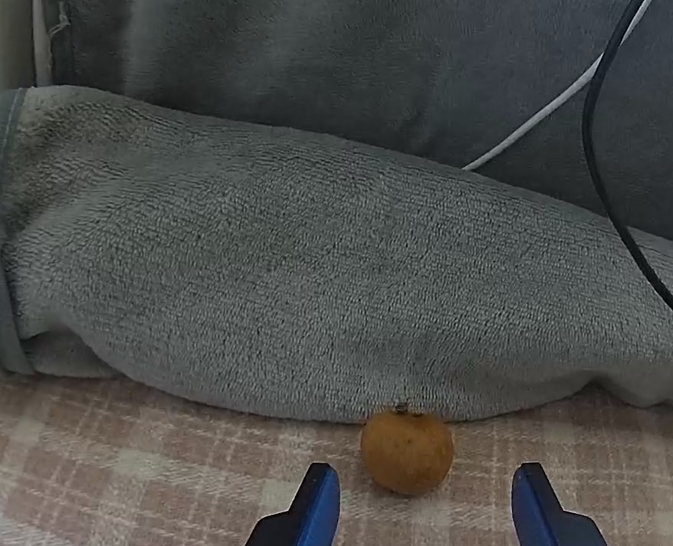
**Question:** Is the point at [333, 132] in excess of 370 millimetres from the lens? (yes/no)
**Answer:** no

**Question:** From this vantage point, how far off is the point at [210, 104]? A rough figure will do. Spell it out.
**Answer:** one hundred sixty-nine millimetres

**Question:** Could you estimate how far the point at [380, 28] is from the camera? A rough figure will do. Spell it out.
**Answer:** one hundred forty-six millimetres

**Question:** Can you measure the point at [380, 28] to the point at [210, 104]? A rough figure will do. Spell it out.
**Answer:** sixty-eight millimetres

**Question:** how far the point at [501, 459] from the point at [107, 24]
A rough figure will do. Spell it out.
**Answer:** two hundred twenty-one millimetres

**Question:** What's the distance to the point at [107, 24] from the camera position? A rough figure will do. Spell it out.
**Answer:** one hundred forty-eight millimetres

